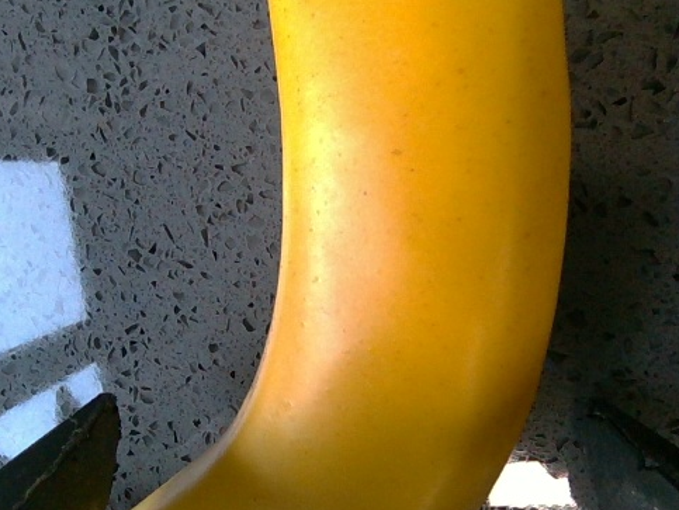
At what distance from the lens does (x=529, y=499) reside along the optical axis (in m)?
0.104

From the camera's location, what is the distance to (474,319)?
67 millimetres

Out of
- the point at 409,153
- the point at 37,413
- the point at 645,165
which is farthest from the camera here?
the point at 37,413

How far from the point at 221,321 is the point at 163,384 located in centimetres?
1.9

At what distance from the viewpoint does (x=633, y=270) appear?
97mm

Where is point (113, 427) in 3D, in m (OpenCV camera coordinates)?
(-0.039, 0.030, 0.092)

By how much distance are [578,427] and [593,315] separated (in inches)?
0.83

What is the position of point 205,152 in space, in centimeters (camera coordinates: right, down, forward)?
(-2.5, -1.9, 10.5)

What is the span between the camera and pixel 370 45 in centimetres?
6.5

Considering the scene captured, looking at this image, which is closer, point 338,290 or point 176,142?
point 338,290

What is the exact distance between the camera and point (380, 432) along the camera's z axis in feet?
0.234

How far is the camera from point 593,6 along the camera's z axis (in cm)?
9.3

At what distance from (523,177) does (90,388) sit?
95 mm

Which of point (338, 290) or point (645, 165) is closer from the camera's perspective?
point (338, 290)

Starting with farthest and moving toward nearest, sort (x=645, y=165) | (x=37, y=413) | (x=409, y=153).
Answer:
1. (x=37, y=413)
2. (x=645, y=165)
3. (x=409, y=153)

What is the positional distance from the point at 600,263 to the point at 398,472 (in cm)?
5.2

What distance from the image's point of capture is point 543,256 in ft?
0.223

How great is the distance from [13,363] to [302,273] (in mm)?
82

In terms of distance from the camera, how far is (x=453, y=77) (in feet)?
0.209

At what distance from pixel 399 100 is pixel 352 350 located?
0.100 ft

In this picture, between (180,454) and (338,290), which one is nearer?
(338,290)

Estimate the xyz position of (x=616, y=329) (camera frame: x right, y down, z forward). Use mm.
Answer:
(48, 13, 98)

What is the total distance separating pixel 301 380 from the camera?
7.3 cm
